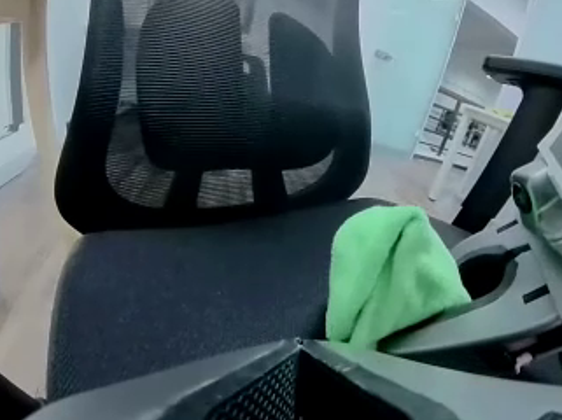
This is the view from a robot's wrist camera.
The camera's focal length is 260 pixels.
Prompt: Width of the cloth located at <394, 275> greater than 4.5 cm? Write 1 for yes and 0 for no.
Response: 1

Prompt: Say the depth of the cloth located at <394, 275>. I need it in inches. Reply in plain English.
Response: Relative to the camera, the cloth located at <394, 275> sits at a depth of 4.9 in.

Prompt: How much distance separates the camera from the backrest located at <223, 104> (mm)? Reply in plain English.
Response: The backrest located at <223, 104> lies at roughly 313 mm from the camera.

